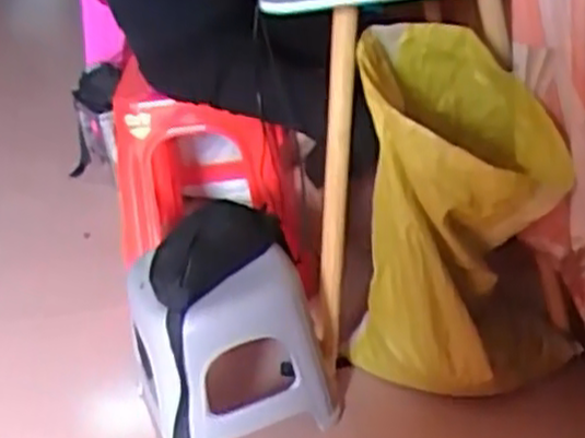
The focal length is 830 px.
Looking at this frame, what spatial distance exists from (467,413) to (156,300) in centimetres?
59.7

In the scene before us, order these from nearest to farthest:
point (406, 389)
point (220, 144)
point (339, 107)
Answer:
1. point (339, 107)
2. point (406, 389)
3. point (220, 144)

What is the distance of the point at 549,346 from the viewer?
5.030ft

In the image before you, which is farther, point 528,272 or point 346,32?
point 528,272

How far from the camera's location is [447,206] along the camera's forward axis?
1135mm

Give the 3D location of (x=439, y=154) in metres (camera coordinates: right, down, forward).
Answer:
(0.200, -0.088, 1.129)

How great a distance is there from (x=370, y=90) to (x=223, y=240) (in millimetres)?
402

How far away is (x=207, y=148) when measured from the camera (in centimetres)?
189.4

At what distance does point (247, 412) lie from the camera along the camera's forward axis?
4.578 ft

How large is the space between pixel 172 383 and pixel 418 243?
0.446m

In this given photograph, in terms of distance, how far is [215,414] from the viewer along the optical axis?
4.492ft

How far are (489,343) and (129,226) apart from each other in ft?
2.420

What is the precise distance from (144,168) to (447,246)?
0.705 meters

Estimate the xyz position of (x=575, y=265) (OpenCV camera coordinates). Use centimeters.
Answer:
(47.2, 7.8, 137.0)

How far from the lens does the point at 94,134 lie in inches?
87.98

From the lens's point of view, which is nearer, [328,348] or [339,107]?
[339,107]

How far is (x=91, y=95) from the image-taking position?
90.67 inches

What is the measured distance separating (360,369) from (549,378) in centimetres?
35.7

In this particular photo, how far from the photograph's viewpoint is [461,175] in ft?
3.707

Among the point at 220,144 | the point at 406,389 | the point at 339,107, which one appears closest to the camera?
the point at 339,107

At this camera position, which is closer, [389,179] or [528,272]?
[389,179]

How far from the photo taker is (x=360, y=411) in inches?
59.27

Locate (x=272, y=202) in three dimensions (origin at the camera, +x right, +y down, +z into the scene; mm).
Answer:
(-39, -33, 1672)
